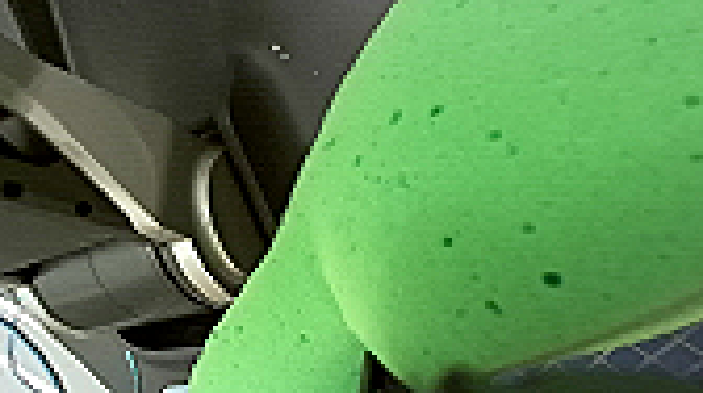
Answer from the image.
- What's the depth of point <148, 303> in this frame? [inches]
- Around 9 inches.
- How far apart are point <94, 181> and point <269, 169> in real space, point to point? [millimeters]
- Somewhere around 108 millimeters.
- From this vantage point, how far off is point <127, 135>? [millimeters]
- The depth is 199 millimeters.
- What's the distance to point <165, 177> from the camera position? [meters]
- That's 0.21 meters.
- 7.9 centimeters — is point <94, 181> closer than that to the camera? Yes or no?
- no
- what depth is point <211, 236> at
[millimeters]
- Close to 221 millimeters.
